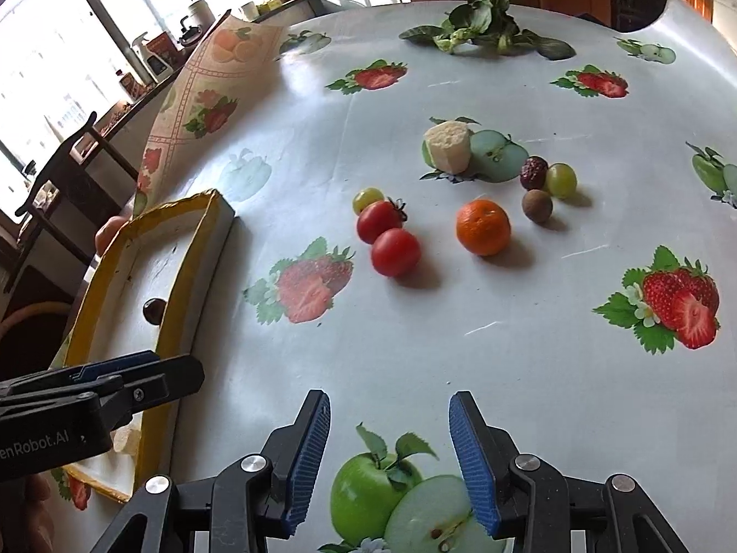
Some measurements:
<question>If you counted objects on each side of the photo's vertical midline, which side's count, right or left, would leave out the orange at [483, 228]?</question>
<answer>left</answer>
<question>Pulling the orange at [483, 228] toward the side edge of the photo it's closest to: left or right?</question>
<answer>right</answer>
